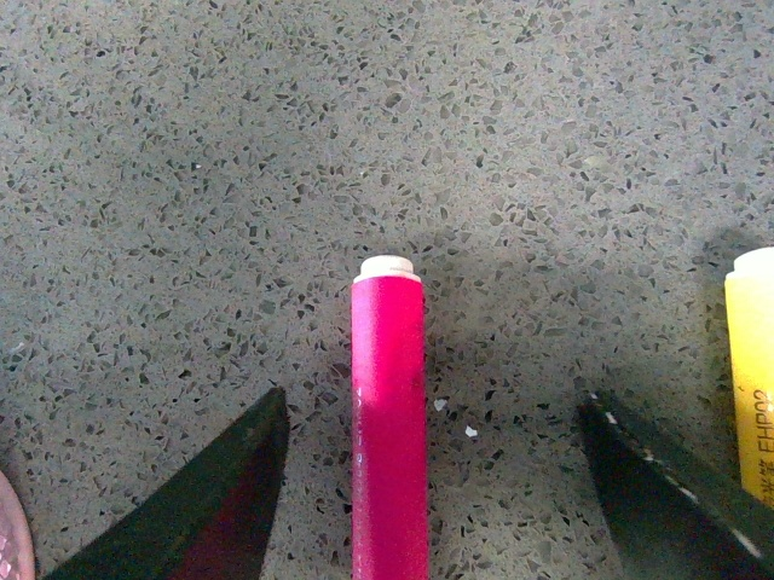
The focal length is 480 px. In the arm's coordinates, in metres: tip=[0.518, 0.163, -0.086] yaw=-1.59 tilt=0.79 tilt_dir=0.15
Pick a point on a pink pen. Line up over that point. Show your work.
Pink pen: pixel (388, 299)
Spot straight below the gripper: (425, 403)
Error right in the image: about -0.006 m
Error up in the image: about 0.020 m
Image right, in the arm's axes = (cos(yaw), sin(yaw)) = (cos(-1.59), sin(-1.59)) = (-0.019, -1.000)
Image up, in the arm's axes = (-sin(yaw), cos(yaw)) = (1.000, -0.019)
Move = error right * image right + error up * image up = -0.006 * (-0.019, -1.000) + 0.020 * (1.000, -0.019) = (0.020, 0.006) m
New position = tip + move = (0.518, 0.163) + (0.020, 0.006) = (0.538, 0.169) m
Distance to move = sqrt(0.020^2 + 0.006^2) = 0.021 m
Lined up before the move (within 0.02 m)? 0.021 >= 0.02, so no
